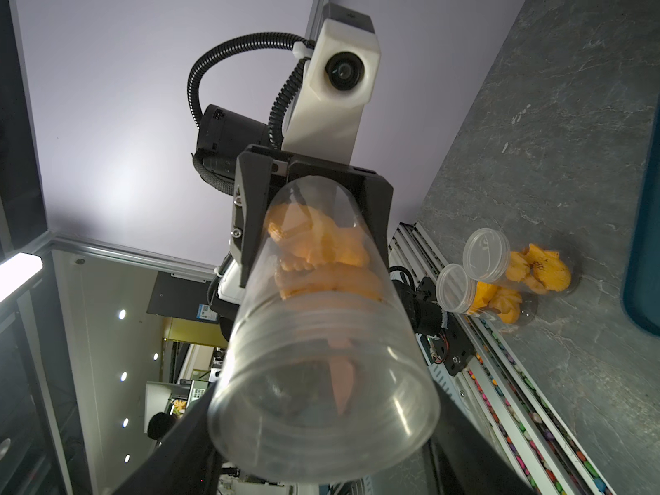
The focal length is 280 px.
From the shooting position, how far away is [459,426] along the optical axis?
0.236 ft

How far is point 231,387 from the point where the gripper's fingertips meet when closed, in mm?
36

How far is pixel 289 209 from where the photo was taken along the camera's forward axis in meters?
0.144

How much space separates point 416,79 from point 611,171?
1.290 feet

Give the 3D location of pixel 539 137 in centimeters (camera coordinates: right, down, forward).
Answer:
(33.2, -16.4, 45.1)

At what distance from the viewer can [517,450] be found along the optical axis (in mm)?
395

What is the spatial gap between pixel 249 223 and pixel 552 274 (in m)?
0.393

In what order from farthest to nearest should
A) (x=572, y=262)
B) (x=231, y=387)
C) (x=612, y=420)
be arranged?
(x=572, y=262), (x=612, y=420), (x=231, y=387)

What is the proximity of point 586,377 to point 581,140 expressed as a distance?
0.287m

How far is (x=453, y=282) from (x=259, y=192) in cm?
32.9

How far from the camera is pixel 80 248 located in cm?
71.3

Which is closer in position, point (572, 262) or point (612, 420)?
point (612, 420)

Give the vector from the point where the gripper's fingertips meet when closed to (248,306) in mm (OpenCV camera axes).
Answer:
(-26, -29, 0)

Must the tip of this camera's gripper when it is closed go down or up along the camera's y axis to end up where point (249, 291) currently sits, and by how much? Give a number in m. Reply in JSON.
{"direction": "up", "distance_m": 0.033}

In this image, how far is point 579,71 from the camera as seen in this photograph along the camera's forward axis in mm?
409

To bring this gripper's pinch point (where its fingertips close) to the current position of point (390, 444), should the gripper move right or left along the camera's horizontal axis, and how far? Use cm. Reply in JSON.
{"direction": "right", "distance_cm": 2.1}

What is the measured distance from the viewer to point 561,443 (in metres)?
0.360

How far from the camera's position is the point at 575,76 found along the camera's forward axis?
0.414 metres

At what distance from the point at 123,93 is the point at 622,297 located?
876mm

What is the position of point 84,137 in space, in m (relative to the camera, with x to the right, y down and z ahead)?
(-0.560, -0.233, 0.605)

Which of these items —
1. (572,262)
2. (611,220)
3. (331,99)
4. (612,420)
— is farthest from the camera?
(572,262)

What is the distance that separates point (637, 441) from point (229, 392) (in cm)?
41.6

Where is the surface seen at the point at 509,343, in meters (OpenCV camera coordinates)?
(0.268, 0.134, 0.430)

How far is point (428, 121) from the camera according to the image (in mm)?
645

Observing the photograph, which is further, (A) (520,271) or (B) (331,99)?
(A) (520,271)

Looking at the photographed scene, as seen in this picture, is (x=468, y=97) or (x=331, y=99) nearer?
(x=331, y=99)

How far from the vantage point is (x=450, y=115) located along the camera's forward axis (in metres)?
0.642
